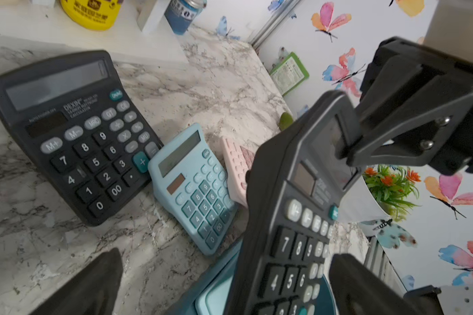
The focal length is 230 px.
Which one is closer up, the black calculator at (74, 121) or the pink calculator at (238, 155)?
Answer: the black calculator
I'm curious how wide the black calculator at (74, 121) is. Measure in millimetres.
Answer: 114 mm
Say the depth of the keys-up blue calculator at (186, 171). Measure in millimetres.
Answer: 315 mm
